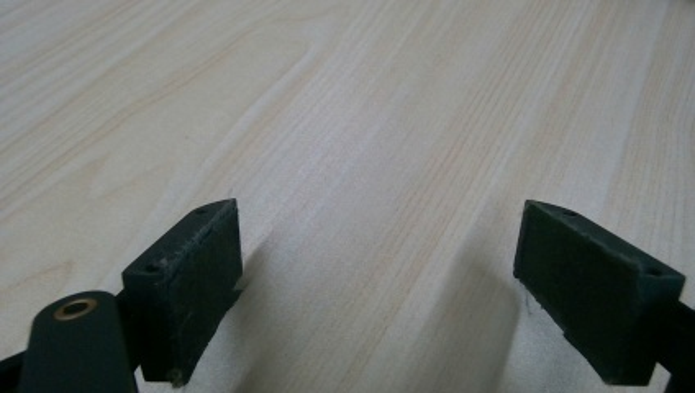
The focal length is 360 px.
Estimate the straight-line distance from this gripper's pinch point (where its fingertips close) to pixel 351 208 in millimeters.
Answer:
9

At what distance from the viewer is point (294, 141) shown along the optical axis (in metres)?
0.128

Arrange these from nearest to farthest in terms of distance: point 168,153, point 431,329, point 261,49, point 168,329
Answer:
point 168,329 → point 431,329 → point 168,153 → point 261,49

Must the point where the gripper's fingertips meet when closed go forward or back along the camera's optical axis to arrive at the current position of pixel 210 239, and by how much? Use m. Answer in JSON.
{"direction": "back", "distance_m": 0.038}

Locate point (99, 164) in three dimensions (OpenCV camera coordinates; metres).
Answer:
(-0.086, -0.011, 0.122)

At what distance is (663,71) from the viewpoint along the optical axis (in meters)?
0.149

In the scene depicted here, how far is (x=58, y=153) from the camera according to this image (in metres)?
0.124

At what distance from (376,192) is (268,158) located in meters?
0.040

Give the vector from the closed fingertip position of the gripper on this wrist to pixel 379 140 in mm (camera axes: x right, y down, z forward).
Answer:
(2, -28, 15)

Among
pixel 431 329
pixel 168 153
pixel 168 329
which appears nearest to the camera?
pixel 168 329

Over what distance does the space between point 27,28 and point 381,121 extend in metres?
0.157

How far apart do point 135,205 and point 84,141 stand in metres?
0.035

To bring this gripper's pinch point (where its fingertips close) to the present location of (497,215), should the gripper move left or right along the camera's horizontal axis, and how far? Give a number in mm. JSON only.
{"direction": "right", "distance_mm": 39}

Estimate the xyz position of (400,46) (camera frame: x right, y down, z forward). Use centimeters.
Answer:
(2.3, -6.4, 15.1)

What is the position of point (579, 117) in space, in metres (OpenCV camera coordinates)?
(0.089, -0.031, 0.136)

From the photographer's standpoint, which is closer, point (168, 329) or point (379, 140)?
point (168, 329)

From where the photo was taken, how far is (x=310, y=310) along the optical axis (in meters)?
0.102

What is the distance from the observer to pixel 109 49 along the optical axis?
14.7cm

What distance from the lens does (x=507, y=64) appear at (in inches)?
5.84

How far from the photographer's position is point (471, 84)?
142 millimetres

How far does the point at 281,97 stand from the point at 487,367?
0.372 ft

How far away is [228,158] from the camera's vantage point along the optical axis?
0.407 feet

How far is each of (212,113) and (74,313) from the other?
0.089 meters

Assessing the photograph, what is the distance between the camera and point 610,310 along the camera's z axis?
0.066 m

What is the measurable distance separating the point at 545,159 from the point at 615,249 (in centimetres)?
6.9

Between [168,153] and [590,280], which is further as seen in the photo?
[168,153]

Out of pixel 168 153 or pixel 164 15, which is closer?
pixel 168 153
